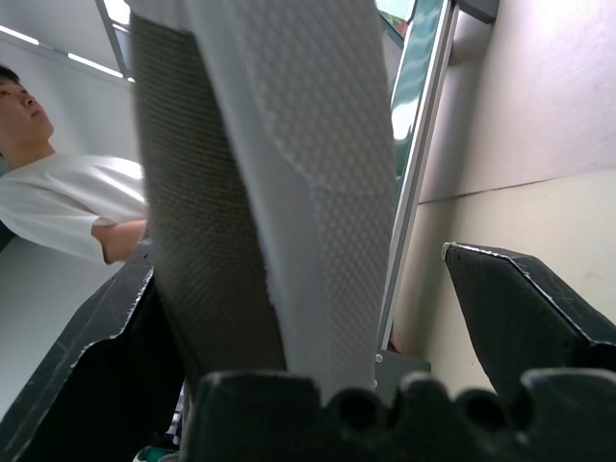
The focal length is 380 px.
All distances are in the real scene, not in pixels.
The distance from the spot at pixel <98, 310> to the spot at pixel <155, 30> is forty-three millimetres.
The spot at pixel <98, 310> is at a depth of sixty-one millimetres.
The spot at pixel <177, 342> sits sixty-seven millimetres from the camera.
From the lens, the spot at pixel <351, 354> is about sixty-nine millimetres away.
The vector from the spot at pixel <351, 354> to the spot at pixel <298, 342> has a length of eleven millimetres.
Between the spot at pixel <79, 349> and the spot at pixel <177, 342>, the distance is sixteen millimetres.
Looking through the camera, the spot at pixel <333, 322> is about sixty-four millimetres away.
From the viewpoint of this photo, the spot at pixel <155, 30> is fifty-two millimetres away.
